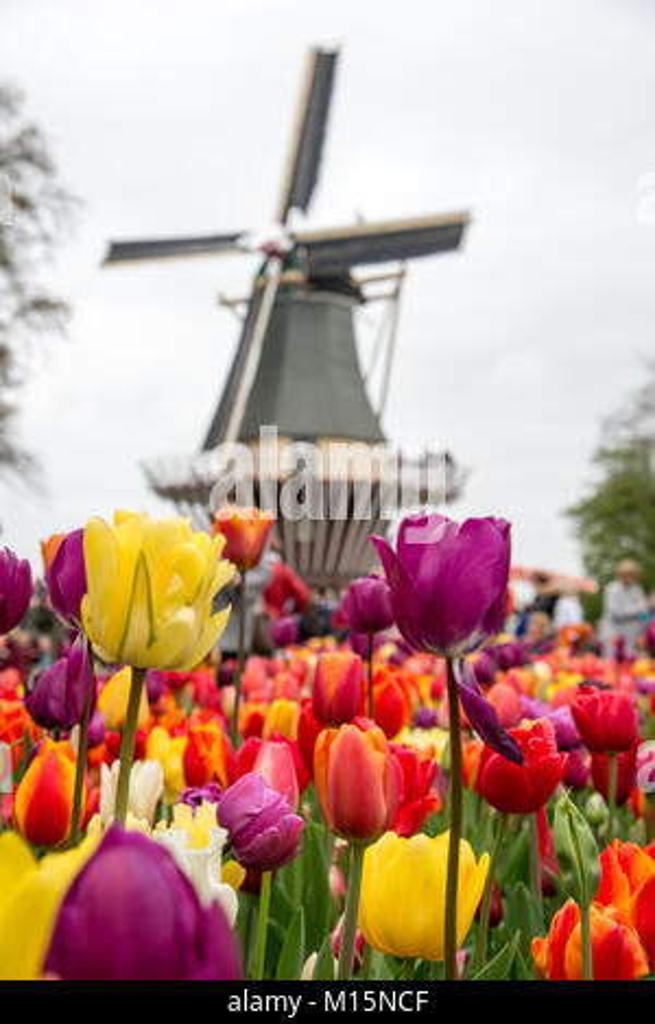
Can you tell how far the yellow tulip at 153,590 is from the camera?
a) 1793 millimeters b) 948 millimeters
b

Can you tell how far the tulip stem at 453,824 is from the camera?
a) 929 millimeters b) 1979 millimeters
a

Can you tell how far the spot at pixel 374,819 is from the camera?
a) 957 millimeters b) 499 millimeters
a

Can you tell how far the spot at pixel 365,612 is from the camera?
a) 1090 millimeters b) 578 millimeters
a

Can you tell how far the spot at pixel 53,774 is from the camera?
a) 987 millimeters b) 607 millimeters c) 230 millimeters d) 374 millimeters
a

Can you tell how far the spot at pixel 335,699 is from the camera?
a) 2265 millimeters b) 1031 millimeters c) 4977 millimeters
b

